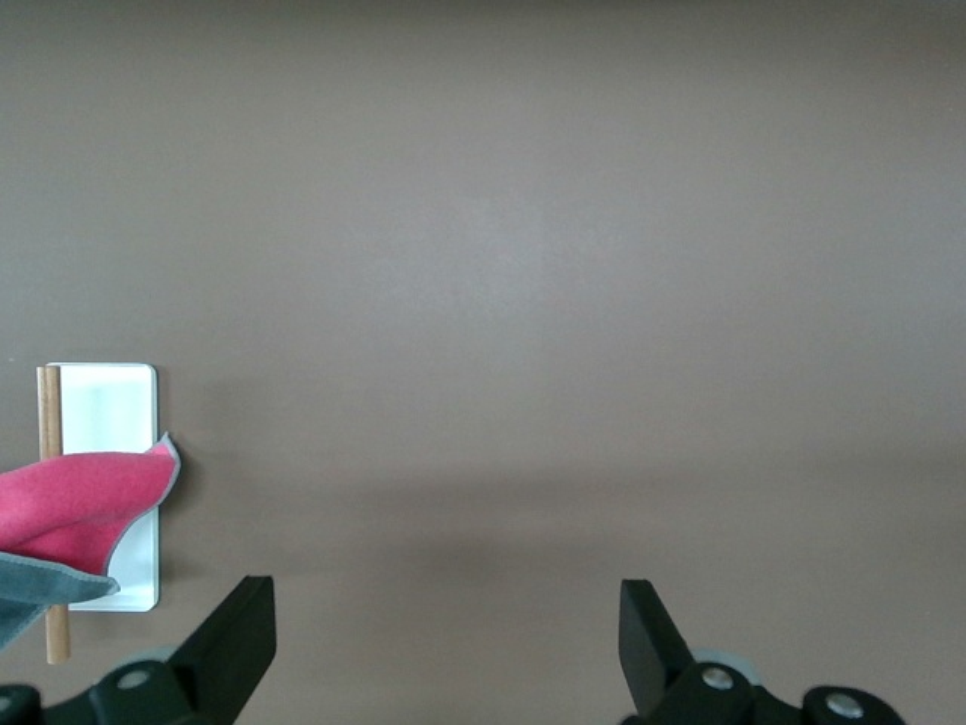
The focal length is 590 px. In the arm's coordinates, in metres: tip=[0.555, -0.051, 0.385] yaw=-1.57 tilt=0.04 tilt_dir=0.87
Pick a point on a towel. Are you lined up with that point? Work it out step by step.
Towel: at (68, 506)
Spot straight below the gripper: (491, 409)
Error right in the image ≈ -0.334 m
Error up in the image ≈ -0.061 m
Image right, in the arm's axes = (cos(yaw), sin(yaw)) = (cos(-1.57), sin(-1.57)) = (0.001, -1.000)
Image up, in the arm's axes = (-sin(yaw), cos(yaw)) = (1.000, 0.001)
Move = error right × image right + error up × image up = -0.334 × (0.001, -1.000) + (-0.061) × (1.000, 0.001) = (-0.061, 0.334) m
Target = tip + move = (0.555, -0.051) + (-0.061, 0.334) = (0.494, 0.283) m
Distance to move = √((-0.061)² + 0.334²) = 0.340 m
Lined up (within 0.02 m)? 0.340 ≥ 0.02, so no
